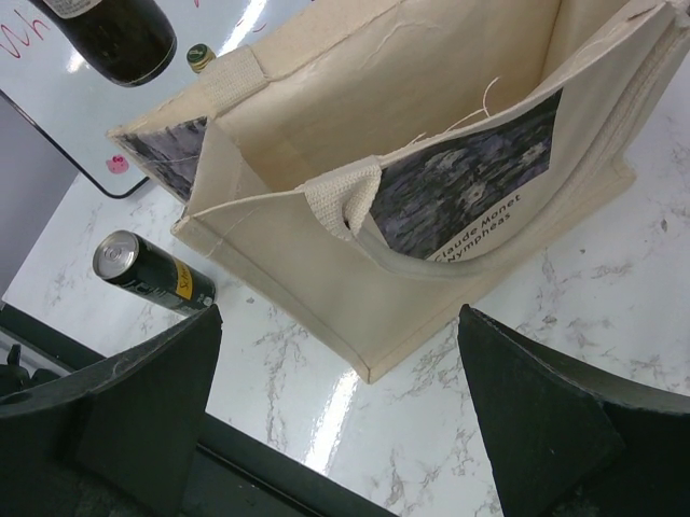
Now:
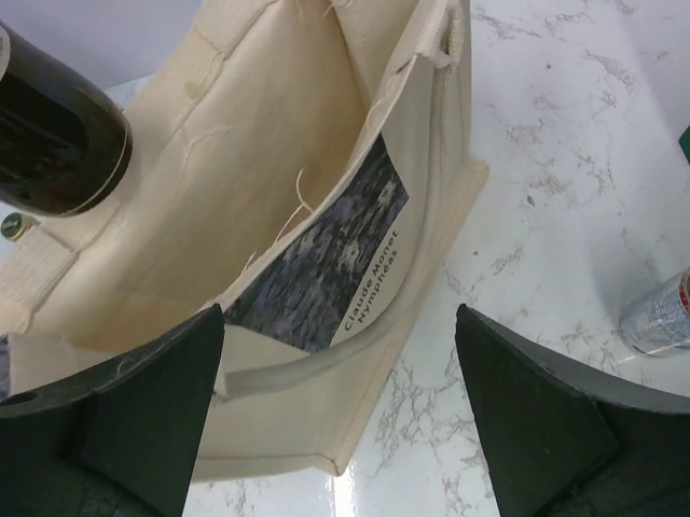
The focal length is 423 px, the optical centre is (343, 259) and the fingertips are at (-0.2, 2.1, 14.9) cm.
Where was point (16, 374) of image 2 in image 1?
[206, 148]
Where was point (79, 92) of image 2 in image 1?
out of view
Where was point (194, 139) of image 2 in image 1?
[402, 22]
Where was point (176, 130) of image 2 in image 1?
[392, 7]
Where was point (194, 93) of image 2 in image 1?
out of view
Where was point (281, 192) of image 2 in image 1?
[439, 110]
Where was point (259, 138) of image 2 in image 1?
[450, 48]
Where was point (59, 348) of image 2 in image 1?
[234, 148]
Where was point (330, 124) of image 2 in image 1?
[508, 67]
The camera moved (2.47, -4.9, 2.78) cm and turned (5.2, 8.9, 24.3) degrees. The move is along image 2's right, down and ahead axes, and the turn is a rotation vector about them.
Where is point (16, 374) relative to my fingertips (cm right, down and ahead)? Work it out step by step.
Same point in image 1: (206, 148)
Lens distortion: small
With the camera's turn undone = (206, 148) rotated by (-5.2, -8.9, -24.3) degrees = (105, 264)
Shift in y = 264 − 374 = -110 px
Pixels from centre = 264 − 259 = 5 px
Depth = (focal length × move down − pixels from centre × move ahead) ÷ shift = (423 × (-4.9) − 5 × 2.78) ÷ (-110) = (-2072.7 − 13.9) ÷ (-110) = -2086.6 ÷ (-110) = 19.0 cm
Right of the camera ≈ -14.9 cm
Down from the camera ≈ 5.2 cm
From the fingertips = (right, down, depth) − fingertips = (-14.9, 5.2, 19.0) − (-0.2, 2.1, 14.9) = (-14.7, 3.1, 4.1) cm
Is that point where the fingertips would close? no
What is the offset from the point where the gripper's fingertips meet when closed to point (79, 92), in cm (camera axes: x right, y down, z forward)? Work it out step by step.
Same point in image 1: out of view, so can't triangulate
Depth ≈ 18.9 cm
Right of the camera ≈ -12.0 cm
Down from the camera ≈ -7.6 cm
From the fingertips = (right, down, depth) − fingertips = (-12.0, -7.6, 18.9) − (-0.2, 2.1, 14.9) = (-11.8, -9.7, 4.0) cm
Is that point where the fingertips would close? no
